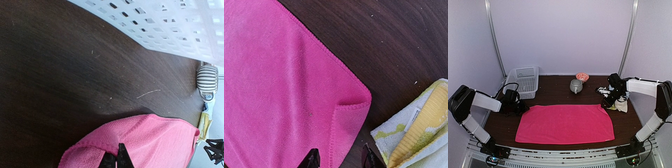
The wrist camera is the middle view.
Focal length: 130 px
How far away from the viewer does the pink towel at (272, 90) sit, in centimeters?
Approx. 15.3cm
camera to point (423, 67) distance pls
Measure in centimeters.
Approx. 15.1cm
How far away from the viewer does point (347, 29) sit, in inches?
Approx. 5.9in
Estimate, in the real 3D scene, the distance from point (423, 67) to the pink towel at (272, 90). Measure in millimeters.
Approx. 207mm
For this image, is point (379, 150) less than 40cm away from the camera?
Yes
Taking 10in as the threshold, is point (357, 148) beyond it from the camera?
No
